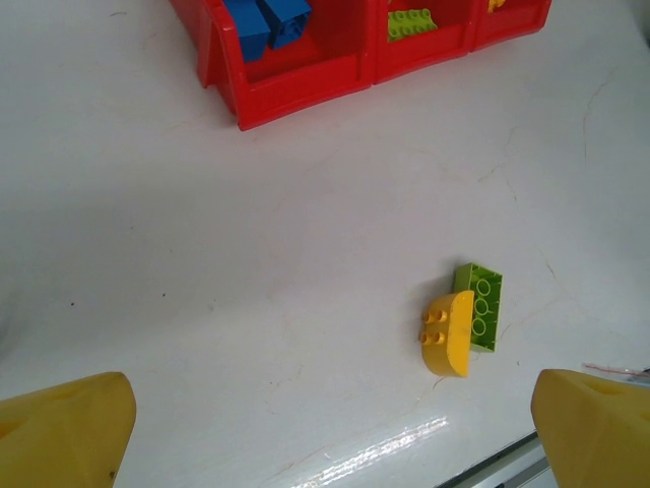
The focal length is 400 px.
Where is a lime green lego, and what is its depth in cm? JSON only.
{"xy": [472, 277], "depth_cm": 32.9}
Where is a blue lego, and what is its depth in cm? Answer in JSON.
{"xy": [287, 15], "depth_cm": 30.0}
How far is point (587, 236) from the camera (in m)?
0.40
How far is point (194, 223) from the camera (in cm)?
27.1
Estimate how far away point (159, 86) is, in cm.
28.6
